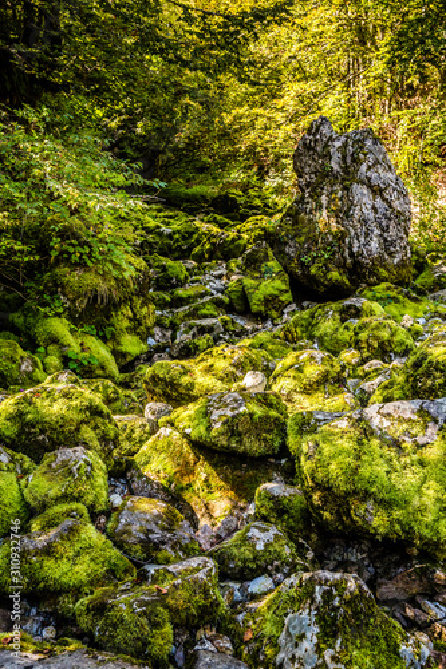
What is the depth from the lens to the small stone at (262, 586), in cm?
241.3
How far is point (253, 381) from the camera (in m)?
5.324
